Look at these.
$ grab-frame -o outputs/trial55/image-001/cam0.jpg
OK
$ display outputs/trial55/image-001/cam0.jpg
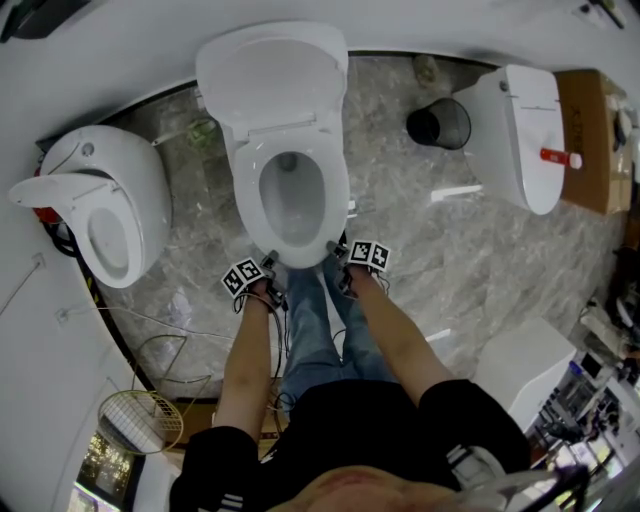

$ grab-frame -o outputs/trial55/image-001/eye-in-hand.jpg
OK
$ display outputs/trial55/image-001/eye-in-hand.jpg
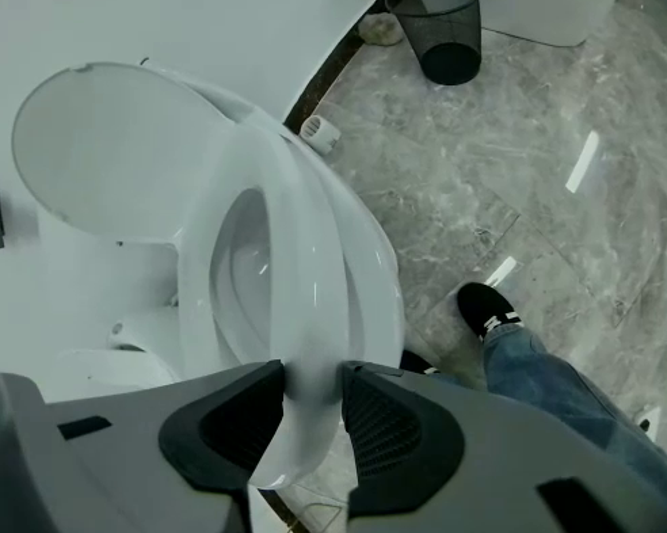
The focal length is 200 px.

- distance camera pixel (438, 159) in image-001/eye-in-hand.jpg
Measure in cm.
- 49.6 centimetres
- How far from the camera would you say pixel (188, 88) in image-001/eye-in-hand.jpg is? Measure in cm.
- 22.6 centimetres
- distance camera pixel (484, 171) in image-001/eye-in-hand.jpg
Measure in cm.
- 43.0 centimetres
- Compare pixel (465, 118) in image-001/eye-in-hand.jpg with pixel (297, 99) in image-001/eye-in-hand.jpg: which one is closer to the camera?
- Pixel (465, 118) in image-001/eye-in-hand.jpg
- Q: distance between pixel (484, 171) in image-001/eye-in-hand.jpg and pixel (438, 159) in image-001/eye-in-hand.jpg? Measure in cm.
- 12.7 centimetres
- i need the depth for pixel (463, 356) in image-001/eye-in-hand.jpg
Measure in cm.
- 47.0 centimetres
